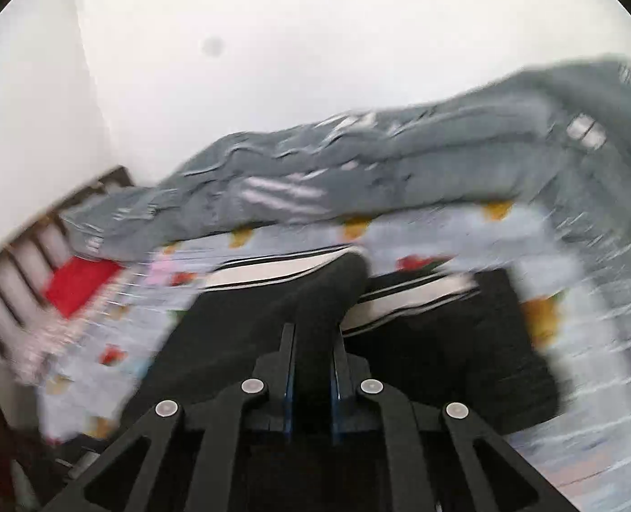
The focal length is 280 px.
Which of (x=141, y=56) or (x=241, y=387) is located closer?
(x=241, y=387)

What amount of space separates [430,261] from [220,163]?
511 mm

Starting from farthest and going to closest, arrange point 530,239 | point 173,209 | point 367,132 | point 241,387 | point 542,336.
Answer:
1. point 173,209
2. point 367,132
3. point 530,239
4. point 542,336
5. point 241,387

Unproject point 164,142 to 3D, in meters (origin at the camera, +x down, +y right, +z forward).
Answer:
(-0.441, -0.580, 0.899)

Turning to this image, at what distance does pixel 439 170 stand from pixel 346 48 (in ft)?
1.426

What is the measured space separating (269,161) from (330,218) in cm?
16.6

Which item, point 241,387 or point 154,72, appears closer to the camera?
point 241,387

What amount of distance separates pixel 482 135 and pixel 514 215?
12.6 cm

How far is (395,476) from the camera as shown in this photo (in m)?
0.045

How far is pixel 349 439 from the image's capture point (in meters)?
0.066

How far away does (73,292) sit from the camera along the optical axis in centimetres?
64.7

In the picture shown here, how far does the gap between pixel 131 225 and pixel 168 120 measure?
42.2cm

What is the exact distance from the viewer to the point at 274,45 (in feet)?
1.918

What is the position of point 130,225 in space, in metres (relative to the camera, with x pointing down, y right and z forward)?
(-0.098, -0.573, 0.723)

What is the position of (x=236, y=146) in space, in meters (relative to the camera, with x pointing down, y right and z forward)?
(-0.233, -0.166, 0.543)

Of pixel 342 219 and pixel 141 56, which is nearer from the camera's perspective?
pixel 342 219

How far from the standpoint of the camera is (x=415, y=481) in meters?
0.042

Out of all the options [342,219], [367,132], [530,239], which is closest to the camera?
[530,239]

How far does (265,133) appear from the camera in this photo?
1.866 ft

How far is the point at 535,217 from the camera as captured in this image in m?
0.312

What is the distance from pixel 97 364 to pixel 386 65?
0.878 metres

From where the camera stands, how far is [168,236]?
2.305ft

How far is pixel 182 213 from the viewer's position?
68.4 cm
